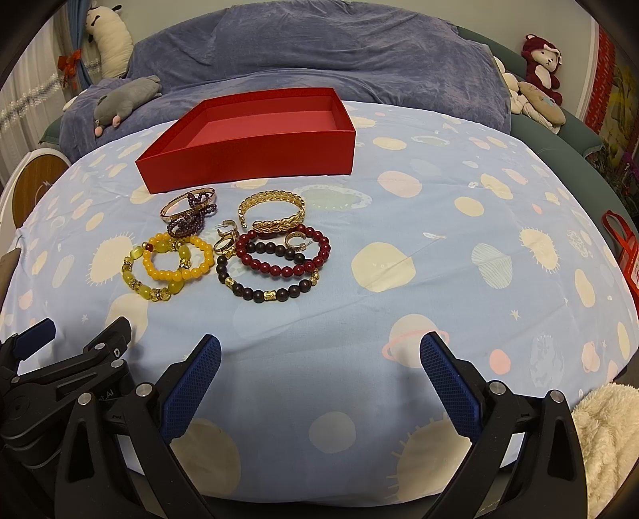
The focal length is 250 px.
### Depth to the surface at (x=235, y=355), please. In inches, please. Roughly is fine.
5 inches

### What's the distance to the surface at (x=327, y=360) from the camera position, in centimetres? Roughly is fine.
13 centimetres

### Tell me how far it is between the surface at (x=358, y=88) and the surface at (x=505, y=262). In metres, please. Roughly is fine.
0.89 metres

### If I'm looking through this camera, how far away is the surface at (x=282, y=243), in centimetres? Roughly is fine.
19 centimetres

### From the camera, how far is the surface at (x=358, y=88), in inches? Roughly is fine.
30 inches

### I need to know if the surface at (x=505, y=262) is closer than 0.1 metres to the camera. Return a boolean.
False

